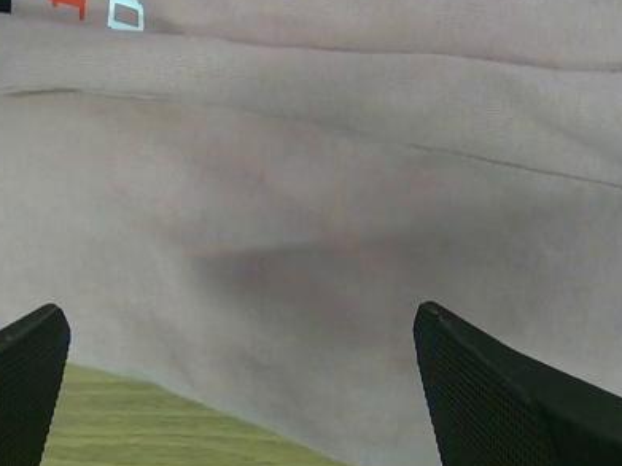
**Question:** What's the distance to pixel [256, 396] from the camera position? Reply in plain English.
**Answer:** From the lens, pixel [256, 396] is about 0.207 meters away.

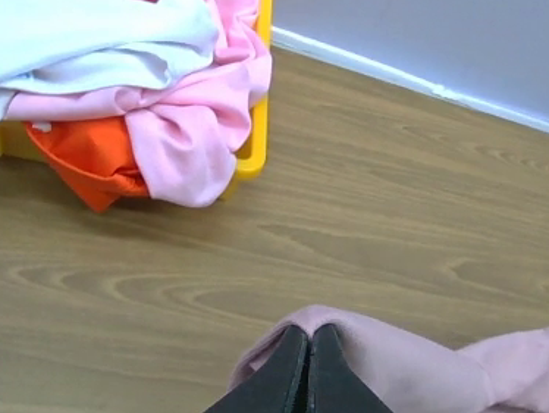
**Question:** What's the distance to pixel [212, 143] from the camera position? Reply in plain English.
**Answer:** From the lens, pixel [212, 143] is about 0.412 meters away.

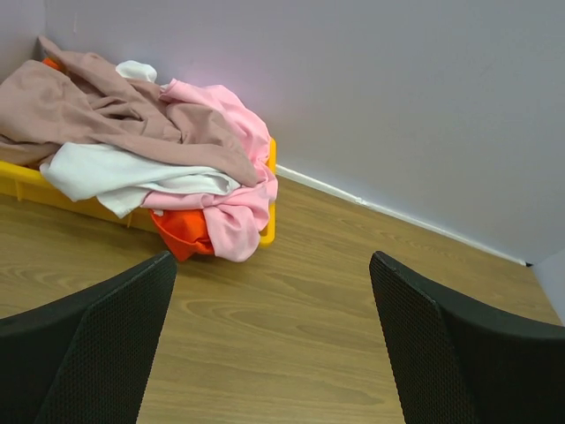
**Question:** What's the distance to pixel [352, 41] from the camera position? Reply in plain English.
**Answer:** From the lens, pixel [352, 41] is about 0.532 meters away.

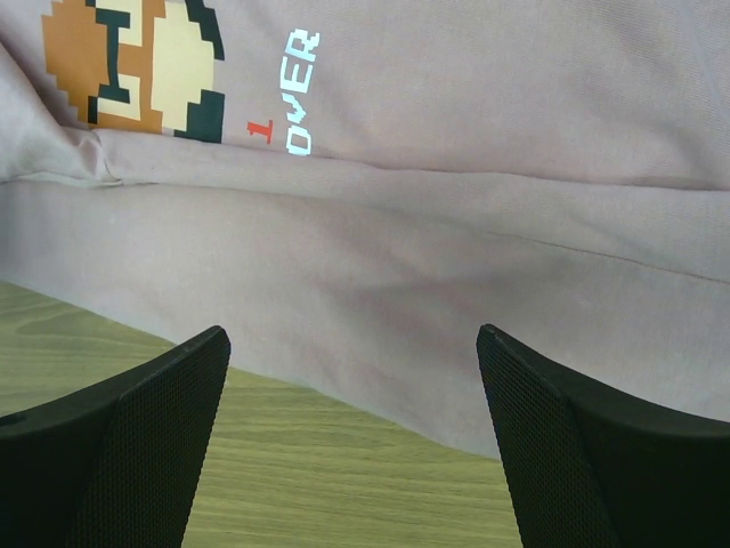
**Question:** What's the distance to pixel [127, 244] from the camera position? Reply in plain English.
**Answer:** From the lens, pixel [127, 244] is about 0.245 meters away.

